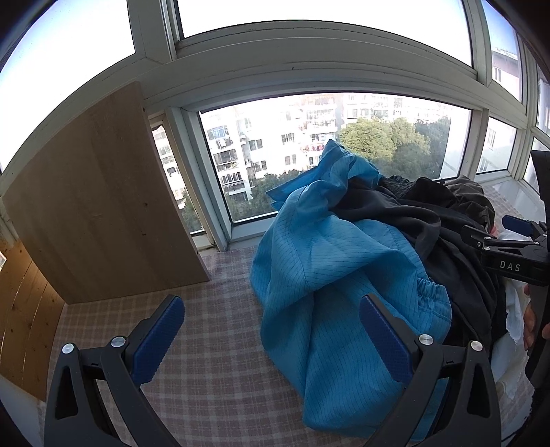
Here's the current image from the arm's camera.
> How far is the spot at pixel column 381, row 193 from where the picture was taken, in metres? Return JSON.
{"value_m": 0.344}
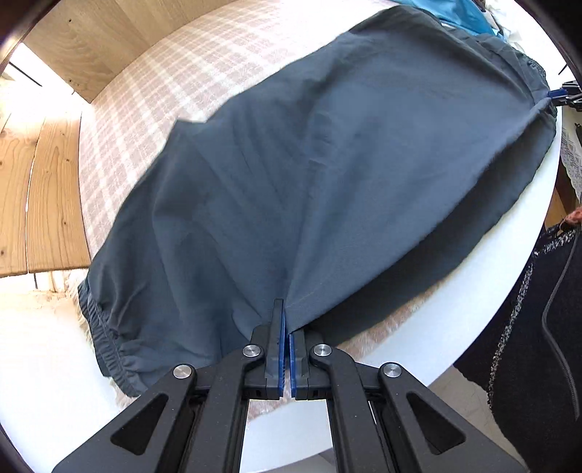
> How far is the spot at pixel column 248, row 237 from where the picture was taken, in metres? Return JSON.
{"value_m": 0.157}
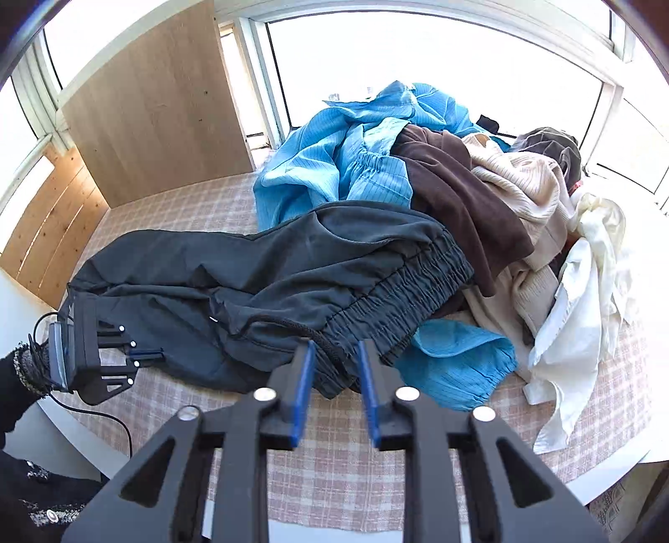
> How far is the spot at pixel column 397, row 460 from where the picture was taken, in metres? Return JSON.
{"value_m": 0.192}
